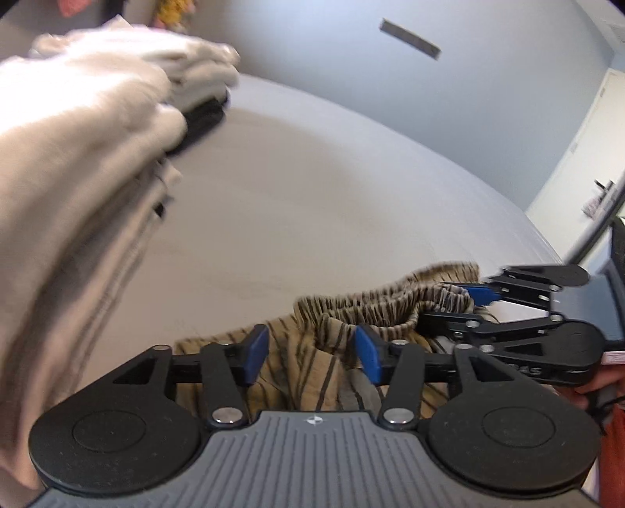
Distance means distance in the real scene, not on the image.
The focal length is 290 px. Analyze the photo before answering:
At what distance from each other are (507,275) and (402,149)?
2.394 ft

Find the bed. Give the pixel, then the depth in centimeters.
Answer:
[312, 187], 40.4 centimeters

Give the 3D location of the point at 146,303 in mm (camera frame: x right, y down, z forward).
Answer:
(-124, 31, 186)

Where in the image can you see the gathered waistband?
[383, 309]

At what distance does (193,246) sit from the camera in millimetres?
243

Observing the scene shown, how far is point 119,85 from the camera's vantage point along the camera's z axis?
0.375 ft

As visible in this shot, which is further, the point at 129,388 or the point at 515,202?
the point at 515,202

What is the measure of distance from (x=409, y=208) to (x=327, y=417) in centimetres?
47.7

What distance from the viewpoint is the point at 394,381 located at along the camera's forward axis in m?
0.075

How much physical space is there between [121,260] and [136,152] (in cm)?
8.0

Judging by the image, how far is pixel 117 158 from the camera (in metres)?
0.136

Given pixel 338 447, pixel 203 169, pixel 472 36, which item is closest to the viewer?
pixel 338 447

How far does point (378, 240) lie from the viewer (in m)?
0.368

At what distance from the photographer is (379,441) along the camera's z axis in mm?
52

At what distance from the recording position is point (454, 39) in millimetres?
1329

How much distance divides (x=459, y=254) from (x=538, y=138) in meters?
2.199

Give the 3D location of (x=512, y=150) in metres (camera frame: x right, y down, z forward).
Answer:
(1.536, -0.862, 1.742)

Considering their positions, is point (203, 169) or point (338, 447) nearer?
point (338, 447)

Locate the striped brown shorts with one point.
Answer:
(312, 374)

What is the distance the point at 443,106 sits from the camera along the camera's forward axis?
1.634 metres
